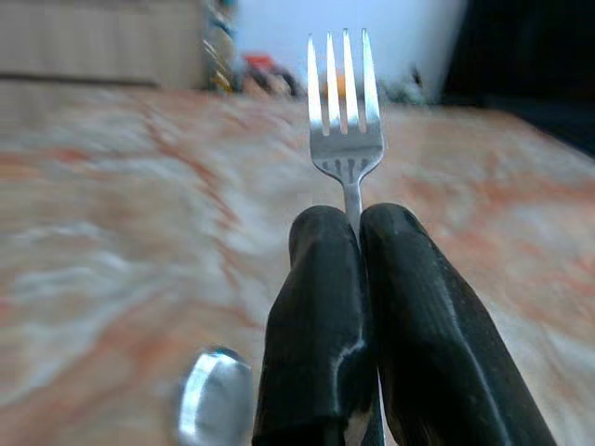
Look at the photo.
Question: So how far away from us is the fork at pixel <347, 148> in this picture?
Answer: about 0.120m

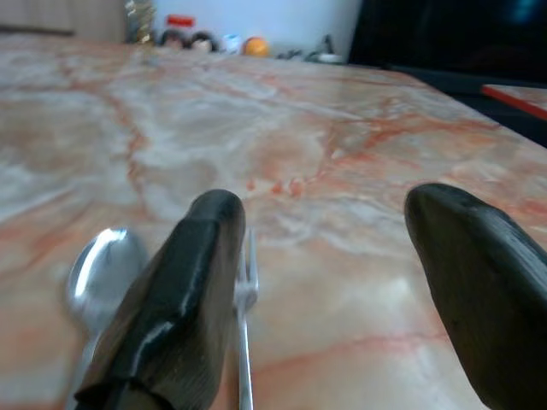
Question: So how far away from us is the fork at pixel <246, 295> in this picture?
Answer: about 0.198m

